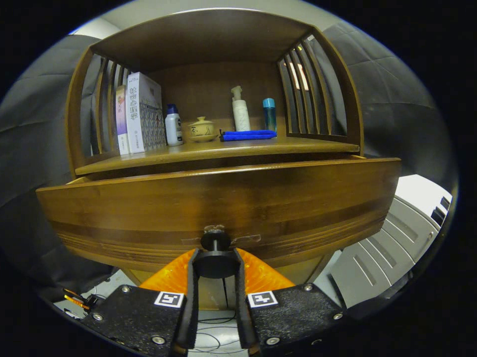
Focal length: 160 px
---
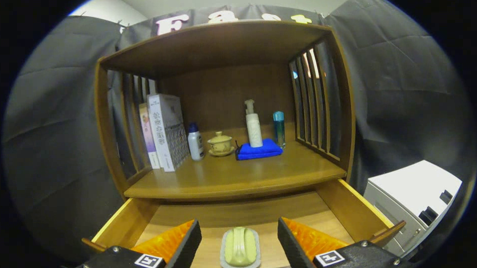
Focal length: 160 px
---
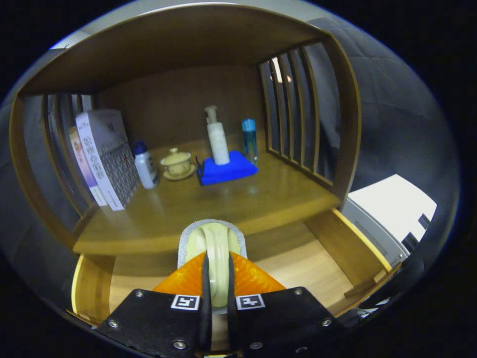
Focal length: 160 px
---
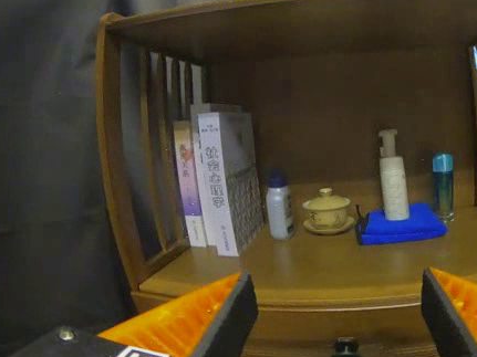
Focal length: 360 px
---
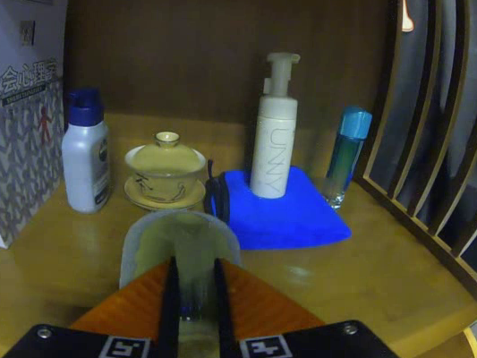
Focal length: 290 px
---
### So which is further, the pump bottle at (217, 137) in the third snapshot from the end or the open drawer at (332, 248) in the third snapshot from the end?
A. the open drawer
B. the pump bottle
B

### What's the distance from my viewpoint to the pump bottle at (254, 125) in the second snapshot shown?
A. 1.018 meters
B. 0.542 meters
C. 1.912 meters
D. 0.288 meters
B

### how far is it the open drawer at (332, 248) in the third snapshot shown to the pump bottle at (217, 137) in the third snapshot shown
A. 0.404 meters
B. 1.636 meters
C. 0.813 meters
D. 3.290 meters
A

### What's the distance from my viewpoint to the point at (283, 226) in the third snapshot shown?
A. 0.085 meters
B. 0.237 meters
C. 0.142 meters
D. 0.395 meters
B

